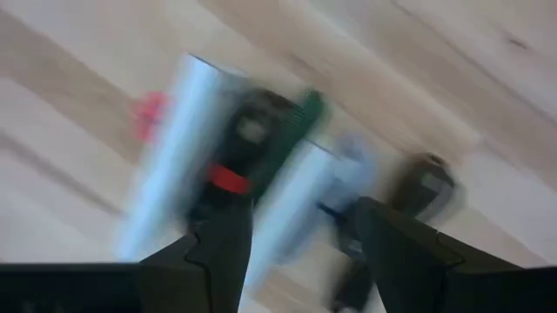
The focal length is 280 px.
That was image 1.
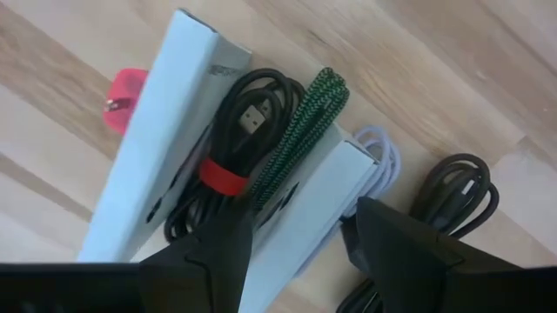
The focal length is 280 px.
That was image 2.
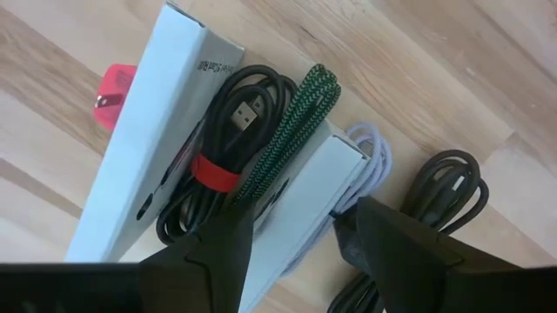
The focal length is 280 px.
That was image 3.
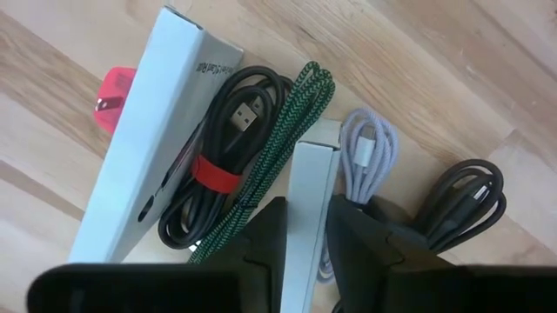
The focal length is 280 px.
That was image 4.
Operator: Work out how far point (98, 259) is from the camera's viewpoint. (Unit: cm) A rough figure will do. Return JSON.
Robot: {"estimate_cm": 11}
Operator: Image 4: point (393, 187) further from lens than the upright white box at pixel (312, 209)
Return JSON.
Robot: {"estimate": true}
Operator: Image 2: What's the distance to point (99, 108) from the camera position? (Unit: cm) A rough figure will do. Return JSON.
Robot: {"estimate_cm": 18}
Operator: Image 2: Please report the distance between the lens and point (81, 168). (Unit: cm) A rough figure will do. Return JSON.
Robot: {"estimate_cm": 19}
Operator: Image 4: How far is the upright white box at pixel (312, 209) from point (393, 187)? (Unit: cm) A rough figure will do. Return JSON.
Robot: {"estimate_cm": 11}
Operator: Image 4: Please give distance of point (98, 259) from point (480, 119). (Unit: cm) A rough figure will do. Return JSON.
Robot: {"estimate_cm": 21}
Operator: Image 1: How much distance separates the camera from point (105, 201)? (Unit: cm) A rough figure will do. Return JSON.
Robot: {"estimate_cm": 24}
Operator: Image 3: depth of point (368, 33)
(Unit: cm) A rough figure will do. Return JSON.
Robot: {"estimate_cm": 16}
